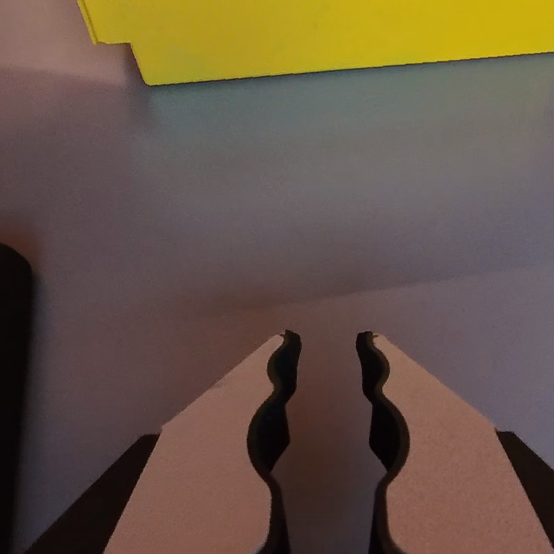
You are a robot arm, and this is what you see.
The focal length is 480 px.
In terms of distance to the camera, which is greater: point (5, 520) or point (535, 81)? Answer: Point (535, 81).
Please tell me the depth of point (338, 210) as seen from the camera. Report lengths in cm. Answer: 24.4 centimeters.
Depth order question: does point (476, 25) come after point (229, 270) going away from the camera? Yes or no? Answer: Yes.
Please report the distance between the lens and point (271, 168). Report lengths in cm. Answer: 26.6 centimeters.
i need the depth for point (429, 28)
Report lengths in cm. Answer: 30.4 centimeters.
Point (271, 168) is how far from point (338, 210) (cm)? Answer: 4.5 centimeters.
